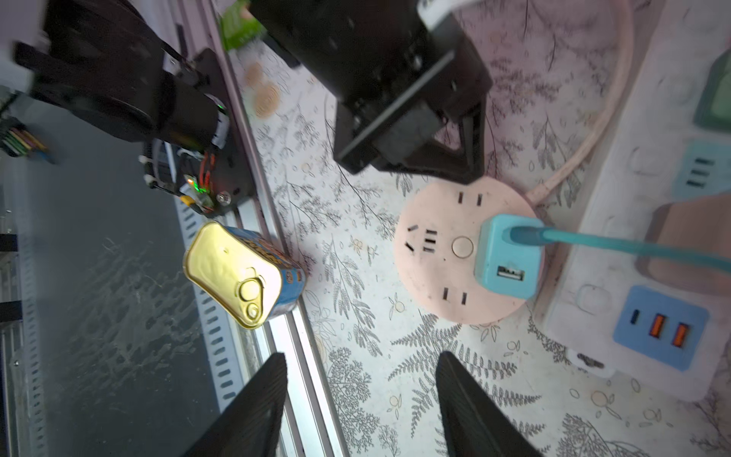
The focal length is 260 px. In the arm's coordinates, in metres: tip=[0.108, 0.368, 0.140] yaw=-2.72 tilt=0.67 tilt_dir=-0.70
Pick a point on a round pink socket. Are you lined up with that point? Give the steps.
Round pink socket: pixel (435, 245)
Where the gripper would land if lowered vertically: (409, 305)
Gap right in the picture ≈ 0.025 m
Gap up in the picture ≈ 0.046 m
Picture right, in the arm's axes = (cos(yaw), sin(yaw)) = (cos(-2.72), sin(-2.72)) = (-0.912, -0.409)
Picture up, in the arm's axes = (-sin(yaw), cos(yaw)) = (0.409, -0.912)
Move = gap right × picture right + gap up × picture up = 0.025 × (-0.912, -0.409) + 0.046 × (0.409, -0.912) = (-0.004, -0.052) m
Target = tip + move = (0.108, 0.368) + (-0.004, -0.052) = (0.104, 0.316) m
Distance to move = √((-0.004)² + (-0.052)²) = 0.052 m
Lined up (within 0.02 m)? 0.052 ≥ 0.02, so no
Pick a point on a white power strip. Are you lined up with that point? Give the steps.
White power strip: pixel (617, 221)
Where the gripper would land if lowered vertically: (409, 305)
Gap right in the picture ≈ 0.131 m
Gap up in the picture ≈ 0.057 m
Picture right, in the arm's axes = (cos(yaw), sin(yaw)) = (cos(-2.72), sin(-2.72)) = (-0.912, -0.409)
Picture up, in the arm's axes = (-sin(yaw), cos(yaw)) = (0.409, -0.912)
Move = gap right × picture right + gap up × picture up = 0.131 × (-0.912, -0.409) + 0.057 × (0.409, -0.912) = (-0.096, -0.106) m
Target = tip + move = (0.108, 0.368) + (-0.096, -0.106) = (0.012, 0.262) m
Distance to move = √((-0.096)² + (-0.106)²) = 0.143 m
Lined up (within 0.02 m)? 0.143 ≥ 0.02, so no
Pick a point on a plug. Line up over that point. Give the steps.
Plug: pixel (506, 257)
Where the gripper would land if lowered vertically: (409, 305)
Gap right in the picture ≈ 0.063 m
Gap up in the picture ≈ 0.038 m
Picture right, in the arm's axes = (cos(yaw), sin(yaw)) = (cos(-2.72), sin(-2.72)) = (-0.912, -0.409)
Picture up, in the arm's axes = (-sin(yaw), cos(yaw)) = (0.409, -0.912)
Move = gap right × picture right + gap up × picture up = 0.063 × (-0.912, -0.409) + 0.038 × (0.409, -0.912) = (-0.042, -0.060) m
Target = tip + move = (0.108, 0.368) + (-0.042, -0.060) = (0.066, 0.308) m
Distance to move = √((-0.042)² + (-0.060)²) = 0.073 m
Already lined up (within 0.02 m)? 0.073 ≥ 0.02, so no
